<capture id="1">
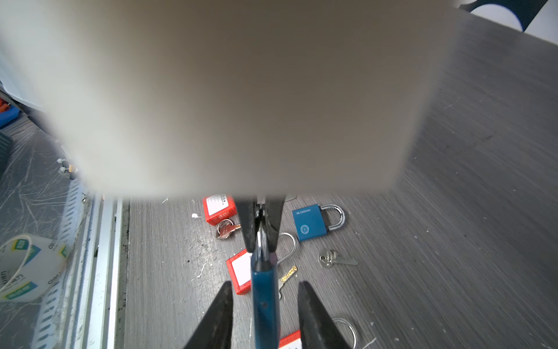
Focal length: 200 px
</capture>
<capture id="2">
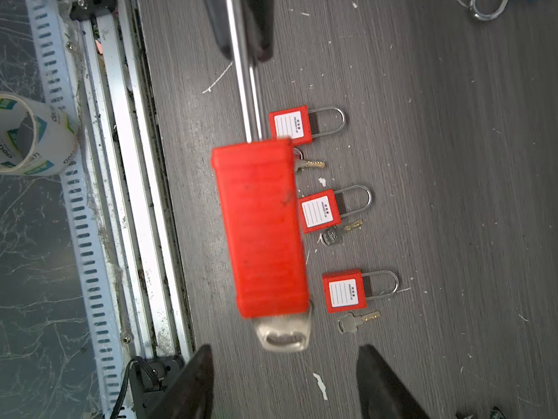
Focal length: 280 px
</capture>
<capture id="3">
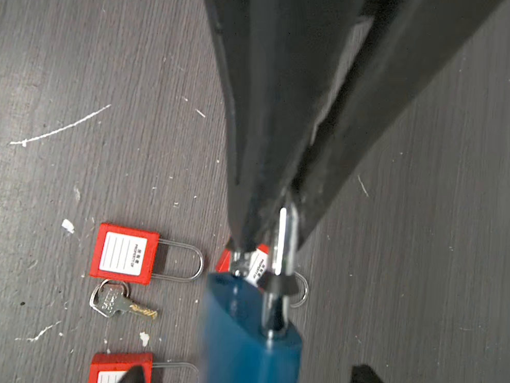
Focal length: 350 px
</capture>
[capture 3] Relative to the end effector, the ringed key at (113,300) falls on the left.
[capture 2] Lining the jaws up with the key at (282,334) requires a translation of 0.001 m left and 0.018 m up.
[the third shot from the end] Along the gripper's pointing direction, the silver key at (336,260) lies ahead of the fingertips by 0.097 m.
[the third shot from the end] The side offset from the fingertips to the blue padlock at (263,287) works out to 0.001 m left.
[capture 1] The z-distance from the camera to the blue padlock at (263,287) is 0.100 m.
